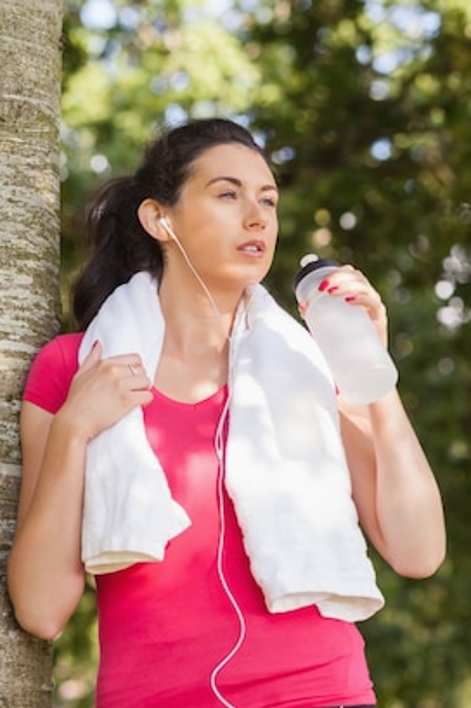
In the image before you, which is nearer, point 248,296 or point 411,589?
point 248,296

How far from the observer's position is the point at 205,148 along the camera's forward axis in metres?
3.26

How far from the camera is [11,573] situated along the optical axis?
2.94 m

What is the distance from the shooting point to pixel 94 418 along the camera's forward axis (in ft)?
9.37

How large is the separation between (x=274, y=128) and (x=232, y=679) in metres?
7.41

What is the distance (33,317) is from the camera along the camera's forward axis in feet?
10.6

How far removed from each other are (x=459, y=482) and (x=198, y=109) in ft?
15.3

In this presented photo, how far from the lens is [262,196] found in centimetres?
319

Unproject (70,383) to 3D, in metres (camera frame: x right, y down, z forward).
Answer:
(-0.31, 0.06, 3.11)

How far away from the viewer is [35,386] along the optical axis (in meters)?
3.10

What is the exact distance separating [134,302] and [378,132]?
6794mm

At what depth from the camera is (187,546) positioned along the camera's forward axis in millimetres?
2867

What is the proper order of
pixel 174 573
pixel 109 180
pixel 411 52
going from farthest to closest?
pixel 411 52, pixel 109 180, pixel 174 573

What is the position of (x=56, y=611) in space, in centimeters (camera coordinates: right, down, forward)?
(-32, 46, 293)

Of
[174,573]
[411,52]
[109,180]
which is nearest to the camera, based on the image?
[174,573]

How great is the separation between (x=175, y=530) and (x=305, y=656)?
0.31m

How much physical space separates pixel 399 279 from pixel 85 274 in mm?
7598

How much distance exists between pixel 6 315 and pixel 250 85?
11.8 meters

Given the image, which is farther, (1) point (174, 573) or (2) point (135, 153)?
(2) point (135, 153)

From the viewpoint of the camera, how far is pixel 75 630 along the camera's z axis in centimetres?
1443

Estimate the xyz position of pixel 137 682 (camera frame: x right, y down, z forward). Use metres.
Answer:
(-0.16, 0.55, 2.78)

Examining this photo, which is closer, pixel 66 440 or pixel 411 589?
pixel 66 440

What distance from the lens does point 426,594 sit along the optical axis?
15.5 m
